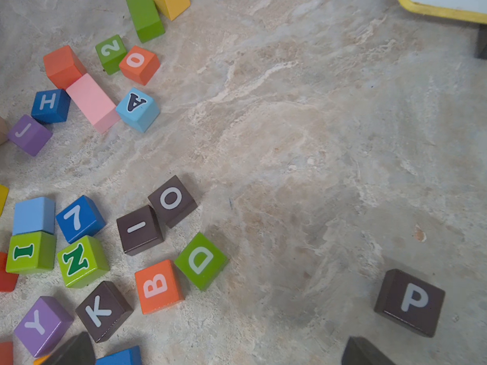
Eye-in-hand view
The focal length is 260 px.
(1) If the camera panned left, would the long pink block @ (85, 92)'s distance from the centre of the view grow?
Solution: No
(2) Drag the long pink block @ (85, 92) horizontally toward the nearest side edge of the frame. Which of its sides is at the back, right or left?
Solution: Right
